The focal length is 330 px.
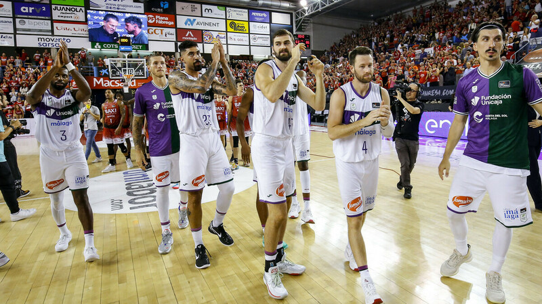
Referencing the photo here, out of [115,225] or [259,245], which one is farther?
[115,225]

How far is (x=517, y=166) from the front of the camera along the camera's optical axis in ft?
8.53

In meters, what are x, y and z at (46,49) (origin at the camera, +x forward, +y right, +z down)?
(24.02, -16.21, -7.43)

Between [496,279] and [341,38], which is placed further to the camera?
[341,38]

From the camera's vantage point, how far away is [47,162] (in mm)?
3723

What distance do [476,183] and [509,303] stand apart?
98 centimetres

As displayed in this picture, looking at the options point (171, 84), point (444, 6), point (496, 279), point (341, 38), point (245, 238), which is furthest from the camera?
point (341, 38)

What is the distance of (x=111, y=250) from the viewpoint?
3980mm

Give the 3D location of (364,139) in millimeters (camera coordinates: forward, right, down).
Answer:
(2887, 808, -112)

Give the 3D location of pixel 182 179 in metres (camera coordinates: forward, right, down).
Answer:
(3.58, -0.95, 0.29)

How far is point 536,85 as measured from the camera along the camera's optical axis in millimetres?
2570

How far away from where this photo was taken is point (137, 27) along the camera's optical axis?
25.2m

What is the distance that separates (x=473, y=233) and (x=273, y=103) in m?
3.03

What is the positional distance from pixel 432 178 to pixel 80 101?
21.2 feet

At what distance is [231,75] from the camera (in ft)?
11.8

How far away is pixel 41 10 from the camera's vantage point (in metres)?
23.4

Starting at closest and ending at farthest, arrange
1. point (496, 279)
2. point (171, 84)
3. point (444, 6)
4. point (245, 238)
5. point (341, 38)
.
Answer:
point (496, 279), point (171, 84), point (245, 238), point (444, 6), point (341, 38)

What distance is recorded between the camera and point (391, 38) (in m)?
25.8

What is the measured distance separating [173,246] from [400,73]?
15660 mm

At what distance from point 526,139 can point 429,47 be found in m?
19.4

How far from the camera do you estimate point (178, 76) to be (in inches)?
138

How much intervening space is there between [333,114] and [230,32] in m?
28.1

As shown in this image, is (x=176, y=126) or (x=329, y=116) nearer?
(x=329, y=116)
